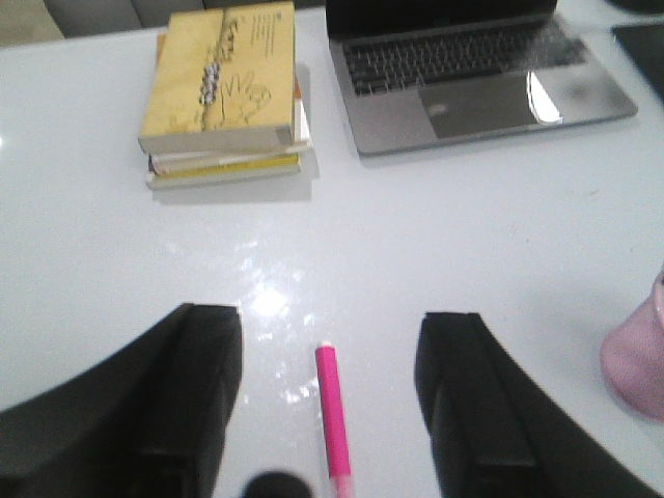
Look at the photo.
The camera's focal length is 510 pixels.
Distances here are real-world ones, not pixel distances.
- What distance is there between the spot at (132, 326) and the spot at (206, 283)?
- approx. 7 cm
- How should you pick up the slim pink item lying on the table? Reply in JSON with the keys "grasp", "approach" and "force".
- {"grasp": "close the fingers across its narrow width, near the middle", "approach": "from above, with the fingers on either side of it", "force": "gentle"}
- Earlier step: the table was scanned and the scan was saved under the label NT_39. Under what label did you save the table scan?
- NT_39
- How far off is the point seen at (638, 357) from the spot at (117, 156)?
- approx. 51 cm
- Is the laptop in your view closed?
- No, it's open.
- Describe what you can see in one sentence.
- My two dark gripper fingers are over a shiny white table with a slim pink stick-like item between them, a stack of books and a laptop further back, and a pink object partly in view at the right edge.
